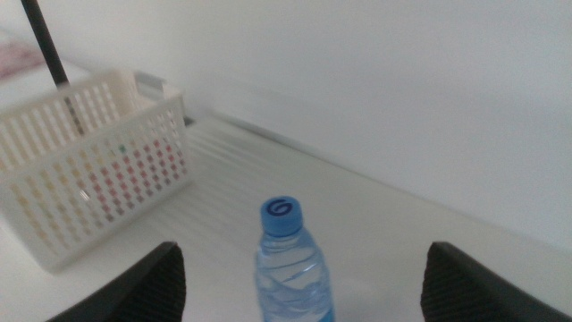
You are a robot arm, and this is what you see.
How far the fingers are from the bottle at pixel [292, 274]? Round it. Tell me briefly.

19 cm in a straight line.

